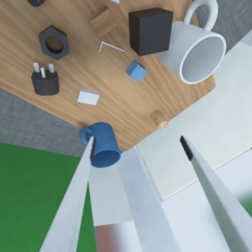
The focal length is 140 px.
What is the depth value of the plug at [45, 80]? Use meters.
0.223 meters

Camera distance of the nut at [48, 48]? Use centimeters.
21.6 centimeters

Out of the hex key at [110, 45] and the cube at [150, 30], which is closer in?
The cube

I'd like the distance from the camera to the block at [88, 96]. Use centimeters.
29.4 centimeters

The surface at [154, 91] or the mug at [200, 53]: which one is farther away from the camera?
The surface at [154, 91]

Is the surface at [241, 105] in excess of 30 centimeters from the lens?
Yes

